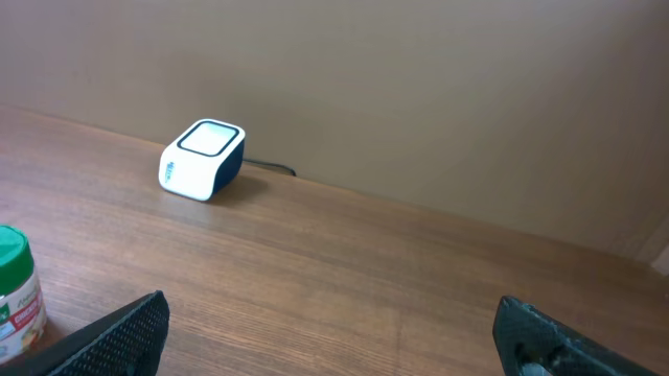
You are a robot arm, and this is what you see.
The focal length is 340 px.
> What is the distance between the camera and the jar @ x=22, y=304?
24.1 cm
> How far across, left or right, is the jar @ x=22, y=304 from the jaws?
left by 22.2 cm
